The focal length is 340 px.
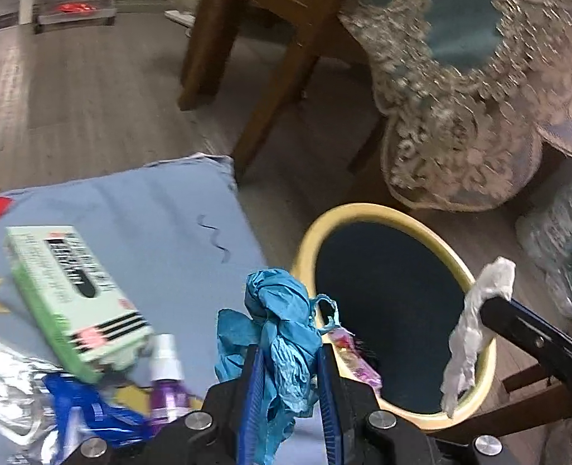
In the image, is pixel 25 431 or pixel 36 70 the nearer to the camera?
pixel 25 431

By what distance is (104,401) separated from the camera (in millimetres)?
179

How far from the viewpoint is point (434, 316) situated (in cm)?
42.8

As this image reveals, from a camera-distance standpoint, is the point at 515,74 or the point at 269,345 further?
the point at 515,74

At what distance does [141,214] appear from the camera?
0.309 m

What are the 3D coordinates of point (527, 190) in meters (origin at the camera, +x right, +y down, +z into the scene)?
(1.032, -0.212, 1.206)

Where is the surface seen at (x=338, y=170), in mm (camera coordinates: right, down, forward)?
(142, -171, 921)

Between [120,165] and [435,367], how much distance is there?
0.681m

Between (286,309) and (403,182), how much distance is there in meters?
0.334

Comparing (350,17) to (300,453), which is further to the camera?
(350,17)

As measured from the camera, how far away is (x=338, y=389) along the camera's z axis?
84 mm

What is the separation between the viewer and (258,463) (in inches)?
4.27

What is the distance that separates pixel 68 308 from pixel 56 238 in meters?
0.074

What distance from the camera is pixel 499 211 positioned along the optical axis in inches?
48.51

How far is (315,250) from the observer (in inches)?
12.70

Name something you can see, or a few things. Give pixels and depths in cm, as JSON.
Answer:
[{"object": "crumpled blue wrapper", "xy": [279, 339], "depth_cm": 11.5}, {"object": "wooden chair", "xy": [295, 10], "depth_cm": 47.7}, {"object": "yellow-rimmed trash bin", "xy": [418, 227], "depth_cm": 41.4}, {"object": "blue cloth", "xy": [161, 222], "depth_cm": 31.1}, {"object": "green box", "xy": [72, 294], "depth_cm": 20.5}, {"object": "purple spray bottle", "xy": [167, 378], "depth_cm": 21.1}]

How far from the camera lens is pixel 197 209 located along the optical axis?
333mm

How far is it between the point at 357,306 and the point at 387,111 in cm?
29.0
